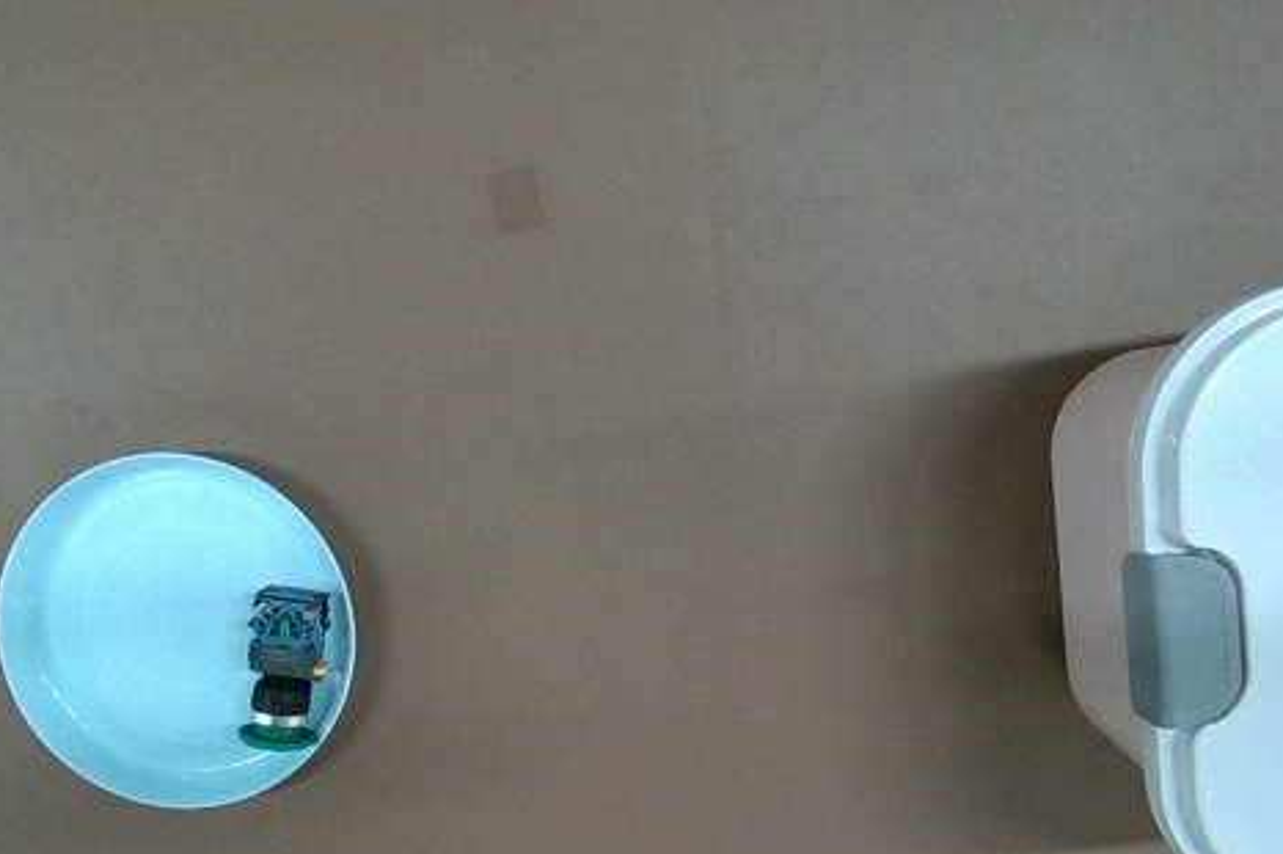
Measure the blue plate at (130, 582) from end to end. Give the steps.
Physical size ≈ 18.4 cm
Edges: (46, 502), (305, 761)
Size in the image = √((305 − 46)² + (761 − 502)²) = 366 px
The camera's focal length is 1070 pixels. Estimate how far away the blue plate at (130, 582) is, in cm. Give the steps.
Distance from the camera = focal length × physical size ÷ size in the image = 1070 × 18.4 ÷ 366 = 53.8 cm
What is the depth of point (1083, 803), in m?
0.547
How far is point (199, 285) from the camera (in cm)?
52.6
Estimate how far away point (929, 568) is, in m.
0.532
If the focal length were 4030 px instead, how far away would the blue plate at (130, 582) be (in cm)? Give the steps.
Distance from the camera = focal length × physical size ÷ size in the image = 4030 × 18.4 ÷ 366 = 202.6 cm
